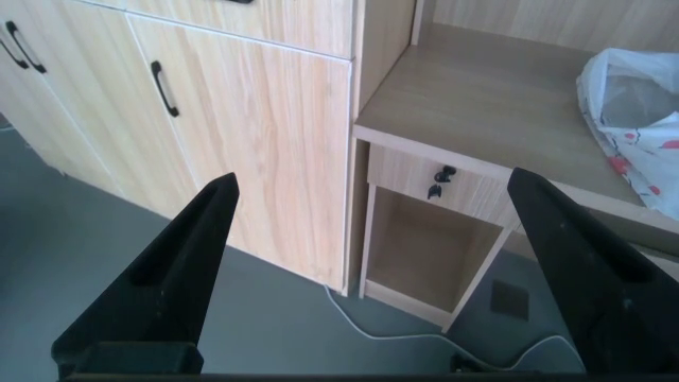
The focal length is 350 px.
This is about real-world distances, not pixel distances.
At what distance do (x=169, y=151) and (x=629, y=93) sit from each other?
1.027m

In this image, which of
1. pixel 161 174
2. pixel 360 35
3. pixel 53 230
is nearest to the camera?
pixel 360 35

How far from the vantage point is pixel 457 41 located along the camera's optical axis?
800 millimetres

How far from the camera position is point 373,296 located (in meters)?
1.122

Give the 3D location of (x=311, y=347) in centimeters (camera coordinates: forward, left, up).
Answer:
(104.6, 8.5, -44.0)

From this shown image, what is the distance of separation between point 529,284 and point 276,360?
0.850 metres

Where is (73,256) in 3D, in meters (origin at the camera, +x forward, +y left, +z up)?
(1.242, 0.955, -0.197)

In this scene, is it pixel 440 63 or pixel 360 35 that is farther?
pixel 440 63

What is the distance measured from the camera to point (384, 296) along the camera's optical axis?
1.089 meters

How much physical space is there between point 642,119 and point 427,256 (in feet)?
2.089

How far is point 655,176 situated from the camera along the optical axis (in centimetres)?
48.6

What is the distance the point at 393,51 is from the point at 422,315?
30.43 inches

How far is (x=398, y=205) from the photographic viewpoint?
3.810ft

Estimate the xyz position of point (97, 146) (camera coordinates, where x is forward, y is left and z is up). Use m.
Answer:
(1.061, 0.746, 0.167)

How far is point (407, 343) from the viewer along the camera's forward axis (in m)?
1.053

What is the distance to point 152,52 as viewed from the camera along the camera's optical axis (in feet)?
2.191

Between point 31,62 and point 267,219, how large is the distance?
699 mm

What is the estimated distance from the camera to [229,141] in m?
0.769

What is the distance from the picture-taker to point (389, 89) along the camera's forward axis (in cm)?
67.2

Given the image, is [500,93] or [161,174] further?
[161,174]

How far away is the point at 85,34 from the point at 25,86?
44.6 cm

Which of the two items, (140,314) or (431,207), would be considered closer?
(140,314)

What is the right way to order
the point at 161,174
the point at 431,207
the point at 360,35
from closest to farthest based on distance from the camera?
the point at 360,35
the point at 161,174
the point at 431,207
